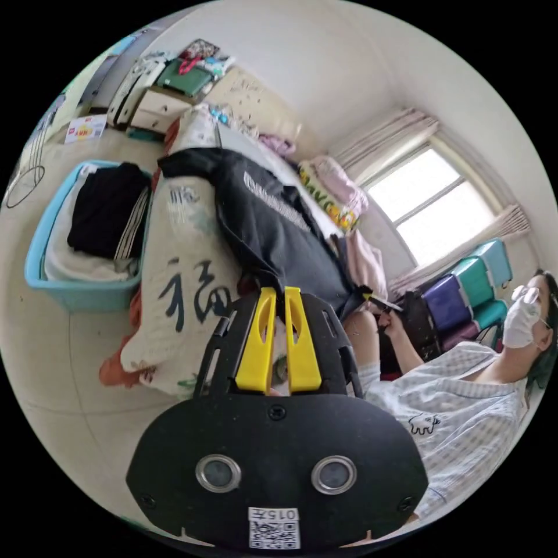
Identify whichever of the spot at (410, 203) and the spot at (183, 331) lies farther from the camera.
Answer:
The spot at (410, 203).
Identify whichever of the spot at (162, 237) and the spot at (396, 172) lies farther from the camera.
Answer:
The spot at (396, 172).
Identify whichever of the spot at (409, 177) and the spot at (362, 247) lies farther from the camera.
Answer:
The spot at (409, 177).
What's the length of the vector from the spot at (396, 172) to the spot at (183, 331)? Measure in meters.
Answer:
About 3.092 metres.
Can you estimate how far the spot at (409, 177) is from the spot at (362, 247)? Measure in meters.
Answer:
About 2.252 metres.
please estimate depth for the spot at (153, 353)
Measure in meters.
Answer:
About 0.173 metres.
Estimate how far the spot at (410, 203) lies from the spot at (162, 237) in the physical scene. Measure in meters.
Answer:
About 2.767 metres.
